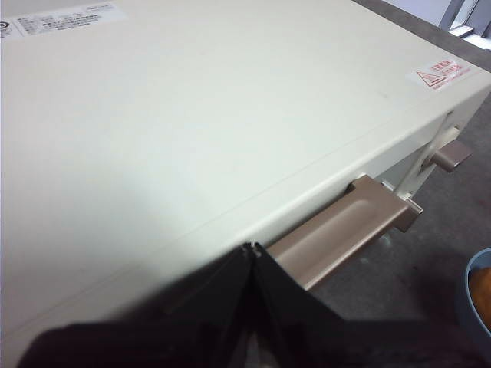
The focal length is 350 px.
(1) Sideways, where's the tan bar handle located at (345, 230) compared to the fingertips? (in metres) Return JSON. Use signs: + is right.
Solution: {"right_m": 0.043}
(2) Suppose you drive the end effector forward by 0.09 m. Would you still come up short of the tan bar handle located at (345, 230)? Return JSON.
Solution: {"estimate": false}
